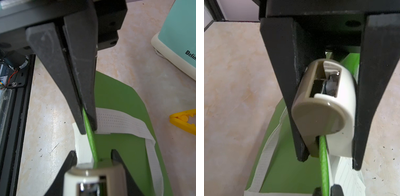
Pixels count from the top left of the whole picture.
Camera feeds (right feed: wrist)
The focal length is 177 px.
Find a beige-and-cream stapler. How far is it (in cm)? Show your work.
Pixel: (324, 108)
Edge pixels: (293, 103), (355, 109)
Span in pixels = √((355 − 293)² + (109 − 103)²) = 62 px
Actual span ≈ 3.1 cm
Depth = focal length × actual span / span in pixels = 177 × 3.1 / 62 = 8.9 cm
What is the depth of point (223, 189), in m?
0.304
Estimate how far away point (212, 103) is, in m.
0.427
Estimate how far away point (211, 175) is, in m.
0.321
